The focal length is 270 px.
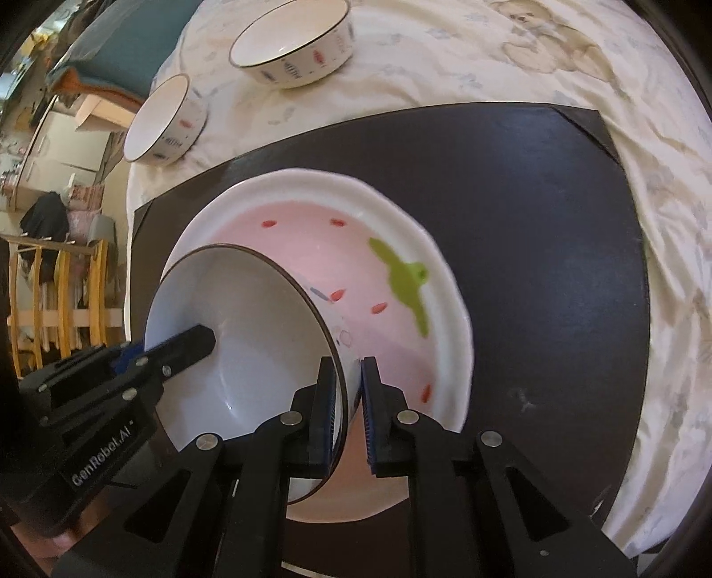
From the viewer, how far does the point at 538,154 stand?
0.402ft

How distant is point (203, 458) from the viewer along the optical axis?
56 mm

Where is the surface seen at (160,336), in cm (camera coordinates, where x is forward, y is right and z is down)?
(12.0, -9.8, 2.1)

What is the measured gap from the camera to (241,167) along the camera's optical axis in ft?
0.651

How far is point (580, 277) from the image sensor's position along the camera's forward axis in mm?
114

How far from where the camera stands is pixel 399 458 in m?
0.064

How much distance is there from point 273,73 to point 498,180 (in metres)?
0.179

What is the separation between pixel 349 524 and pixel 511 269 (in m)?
0.214

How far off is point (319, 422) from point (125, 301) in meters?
0.332

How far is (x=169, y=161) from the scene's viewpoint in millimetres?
223

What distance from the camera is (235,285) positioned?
128mm

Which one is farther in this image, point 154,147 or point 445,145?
point 154,147

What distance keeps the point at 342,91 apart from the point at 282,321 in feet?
0.588

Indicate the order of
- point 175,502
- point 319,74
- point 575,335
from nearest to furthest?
point 175,502 → point 575,335 → point 319,74

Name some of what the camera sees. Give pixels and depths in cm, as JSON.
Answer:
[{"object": "dark mat", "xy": [534, 199], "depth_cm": 12.5}, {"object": "big pink strawberry plate", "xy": [445, 275], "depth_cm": 10.4}]

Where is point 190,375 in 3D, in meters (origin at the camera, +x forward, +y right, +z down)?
(0.133, -0.088, 0.045)

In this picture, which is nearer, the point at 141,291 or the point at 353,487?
the point at 353,487

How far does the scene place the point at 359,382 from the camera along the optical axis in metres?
0.104
